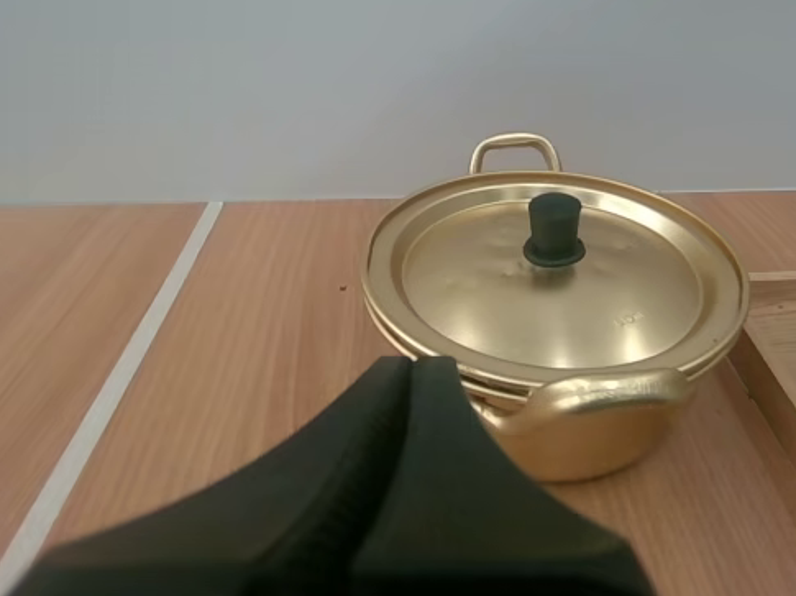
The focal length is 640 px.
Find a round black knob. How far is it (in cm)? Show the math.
Pixel: (555, 245)
Endpoints: (554, 192), (554, 266)
Size in the image = 266 − 192 = 74 px
Actual size ≈ 3.2 cm
Distance = focal length × actual size / size in the image = 640 × 3.2 / 74 = 27.7 cm
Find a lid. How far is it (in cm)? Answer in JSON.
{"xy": [540, 278], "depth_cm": 27.0}
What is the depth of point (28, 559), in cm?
23.7
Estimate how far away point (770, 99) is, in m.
0.476
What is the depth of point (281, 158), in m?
0.471
